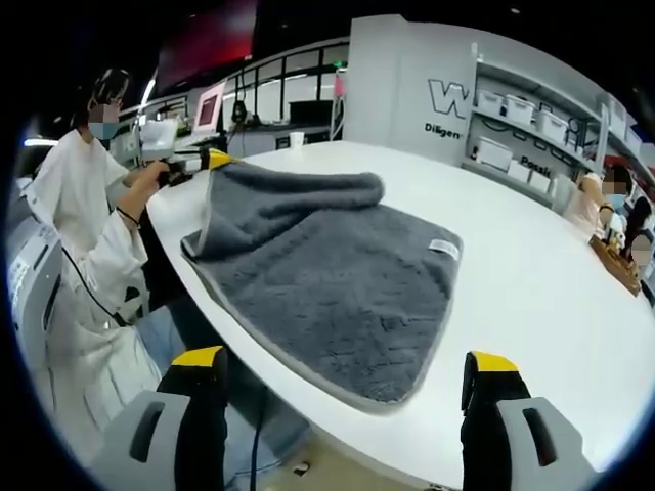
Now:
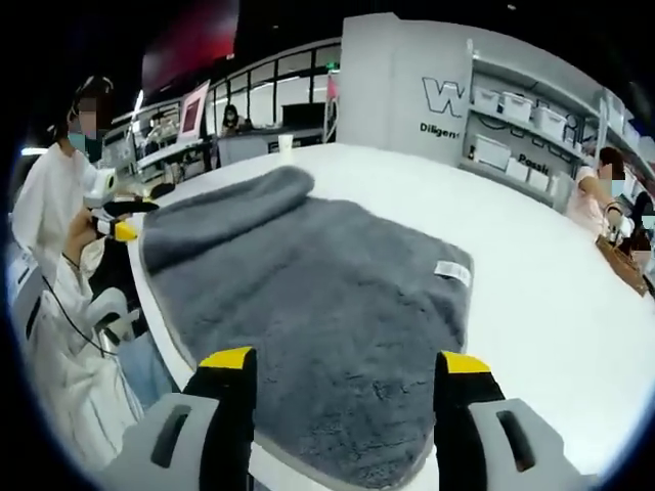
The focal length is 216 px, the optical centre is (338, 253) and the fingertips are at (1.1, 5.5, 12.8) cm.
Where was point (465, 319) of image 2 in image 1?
[453, 282]
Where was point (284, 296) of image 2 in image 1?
[308, 258]
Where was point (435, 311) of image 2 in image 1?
[428, 274]
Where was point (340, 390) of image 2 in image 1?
[354, 322]
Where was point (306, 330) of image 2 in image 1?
[328, 280]
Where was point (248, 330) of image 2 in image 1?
[279, 282]
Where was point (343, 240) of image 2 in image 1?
[354, 220]
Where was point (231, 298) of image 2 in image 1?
[265, 258]
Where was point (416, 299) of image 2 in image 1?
[413, 264]
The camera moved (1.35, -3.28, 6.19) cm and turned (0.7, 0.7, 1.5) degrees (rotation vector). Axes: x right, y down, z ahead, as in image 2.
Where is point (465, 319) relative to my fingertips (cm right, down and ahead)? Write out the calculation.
Match in image 1: (453, 282)
Lens distortion: too large to triangulate
Depth by eye ≈ 18.6 cm
Right of the camera ≈ 13.0 cm
Down from the camera ≈ 6.8 cm
Offset = (right, down, depth) - fingertips = (13.0, 6.8, 18.6) - (1.1, 5.5, 12.8) = (11.9, 1.3, 5.8) cm
Would closing now pinch that exact spot? no
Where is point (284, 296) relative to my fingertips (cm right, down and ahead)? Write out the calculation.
Match in image 1: (308, 258)
Lens distortion: small
With the camera's turn undone = (308, 258) rotated by (-0.7, -0.7, -1.5) degrees = (305, 261)
Disparity in y = 261 - 296 = -35 px
Pixels from centre = 261 - 253 = 8 px
Depth = (focal length * move down - pixels from centre * move ahead) / disparity = (216 * (-3.28) - 8 * 6.19) / (-35) = (-708.48 - 49.52) / (-35) = -758 / (-35) = 21.7 cm
Right of the camera ≈ -5.7 cm
Down from the camera ≈ 4.4 cm
Offset = (right, down, depth) - fingertips = (-5.7, 4.4, 21.7) - (1.1, 5.5, 12.8) = (-6.8, -1.1, 8.9) cm
Would closing now pinch that exact spot? no
